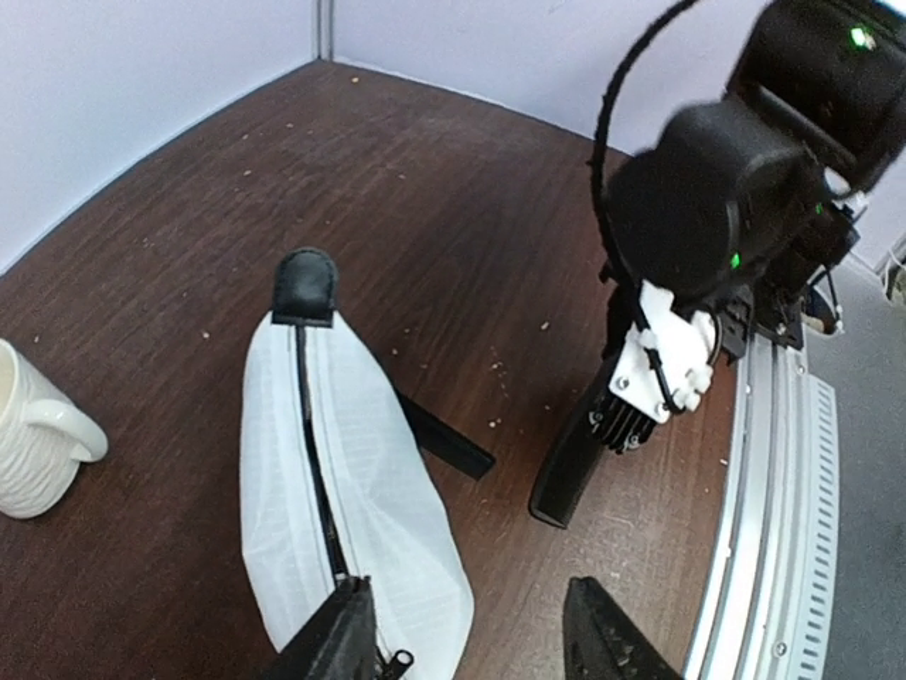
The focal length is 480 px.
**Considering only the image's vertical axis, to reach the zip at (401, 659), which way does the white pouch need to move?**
down

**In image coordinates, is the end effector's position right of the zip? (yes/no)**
yes

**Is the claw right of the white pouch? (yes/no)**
yes

